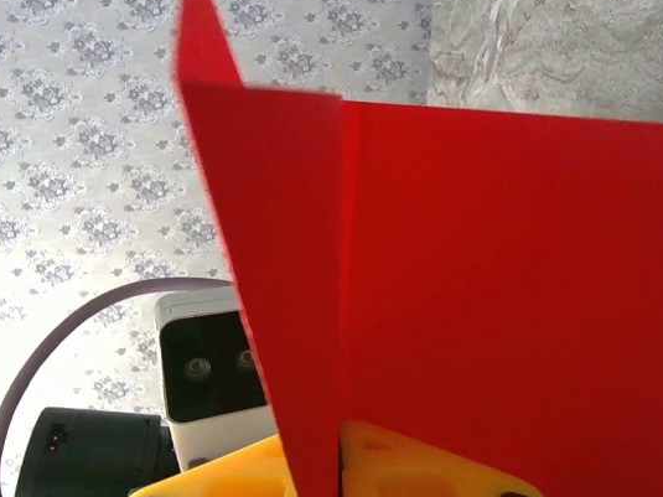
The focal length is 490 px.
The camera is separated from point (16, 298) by 62.7 cm.
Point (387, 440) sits 7.9 cm from the camera.
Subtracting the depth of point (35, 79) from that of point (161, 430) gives -34.4 cm.
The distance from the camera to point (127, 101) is 61.8 cm.
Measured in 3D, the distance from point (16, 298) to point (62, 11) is 36.9 cm.
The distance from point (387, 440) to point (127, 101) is 64.2 cm.
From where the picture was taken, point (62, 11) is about 59.2 cm away.
